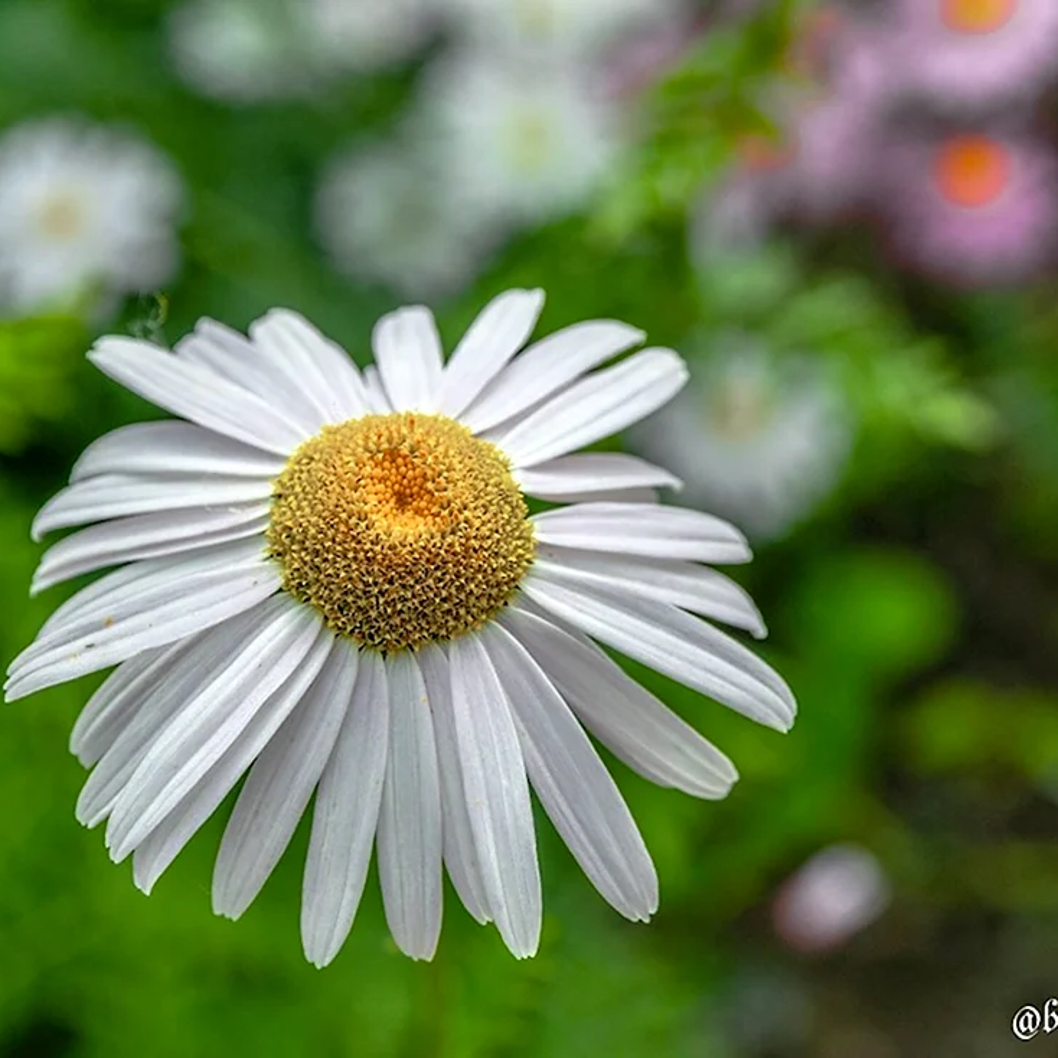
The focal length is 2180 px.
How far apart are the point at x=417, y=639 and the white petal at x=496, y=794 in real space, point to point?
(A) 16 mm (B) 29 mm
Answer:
A
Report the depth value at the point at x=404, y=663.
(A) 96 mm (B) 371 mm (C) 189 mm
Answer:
C
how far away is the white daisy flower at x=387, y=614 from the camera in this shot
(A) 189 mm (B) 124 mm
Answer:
A
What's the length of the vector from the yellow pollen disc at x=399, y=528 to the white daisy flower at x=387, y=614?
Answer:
8 mm
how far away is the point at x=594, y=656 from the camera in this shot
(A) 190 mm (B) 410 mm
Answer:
A
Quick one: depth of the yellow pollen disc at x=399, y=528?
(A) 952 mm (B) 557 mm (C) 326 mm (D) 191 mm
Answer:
D
